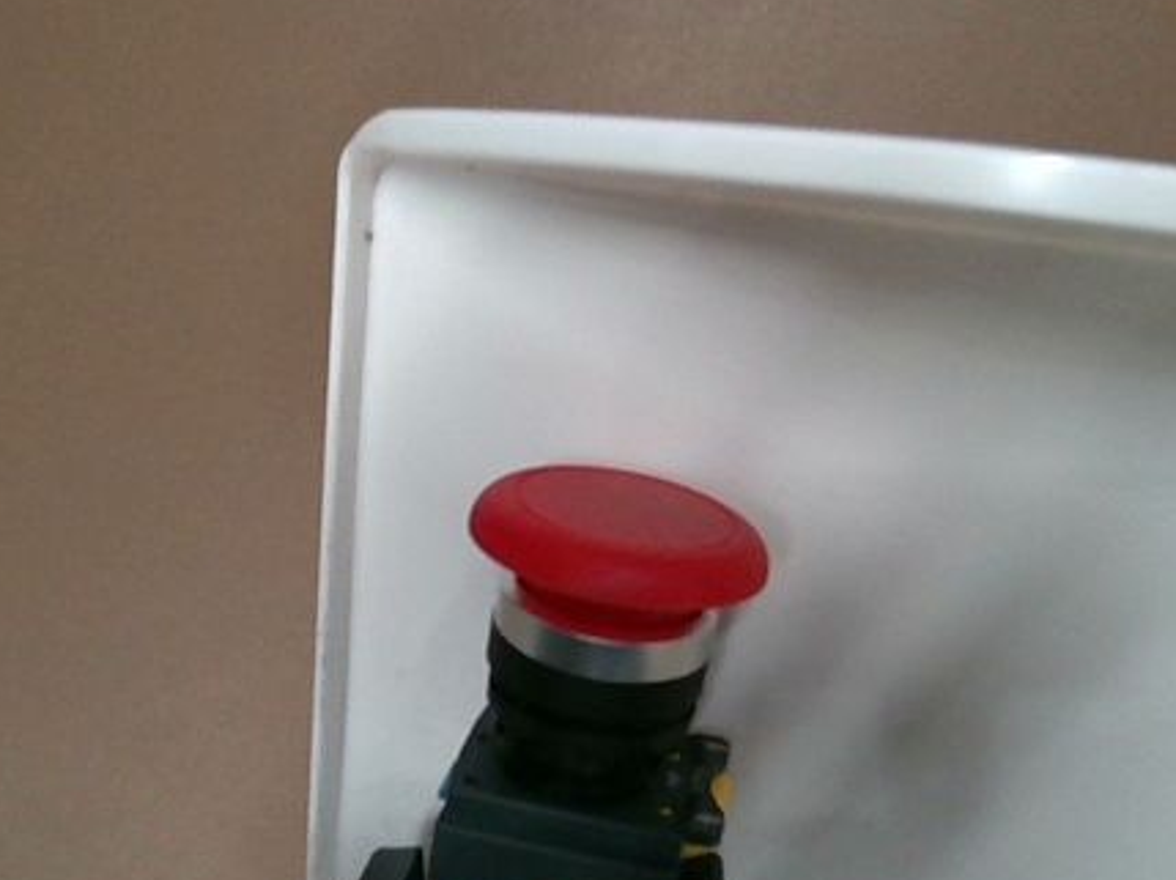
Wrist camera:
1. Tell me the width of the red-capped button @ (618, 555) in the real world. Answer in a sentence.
The breadth of the red-capped button @ (618, 555) is about 3.8 centimeters.
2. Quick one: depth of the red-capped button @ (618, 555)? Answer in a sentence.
The distance between the lens and the red-capped button @ (618, 555) is 13.0 centimeters.
